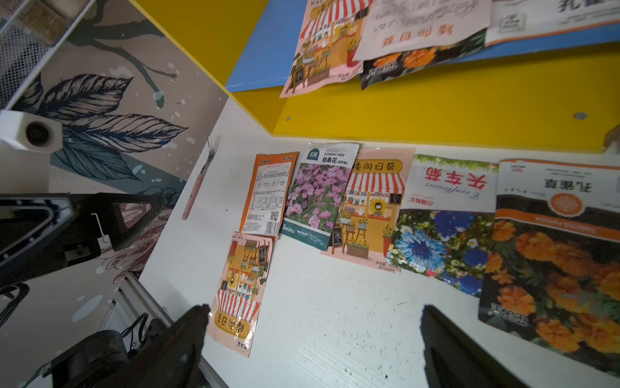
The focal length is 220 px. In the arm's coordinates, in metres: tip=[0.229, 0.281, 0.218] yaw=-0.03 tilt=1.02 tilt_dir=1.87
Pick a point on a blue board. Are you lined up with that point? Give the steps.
Blue board: pixel (261, 70)
Spot straight below the gripper: (395, 314)
Error right in the picture ≈ -0.123 m
Error up in the picture ≈ 0.312 m
Picture right, in the arm's axes = (cos(yaw), sin(yaw)) = (cos(-0.03), sin(-0.03)) = (1.000, -0.030)
Picture up, in the arm's axes = (-sin(yaw), cos(yaw)) = (0.030, 1.000)
Move = error right * picture right + error up * picture up = -0.123 * (1.000, -0.030) + 0.312 * (0.030, 1.000) = (-0.114, 0.316) m
New position = tip + move = (0.229, 0.281) + (-0.114, 0.316) = (0.115, 0.597) m
Distance to move = sqrt((-0.114)^2 + 0.316^2) = 0.336 m
Lined up (within 0.02 m)? 0.336 >= 0.02, so no
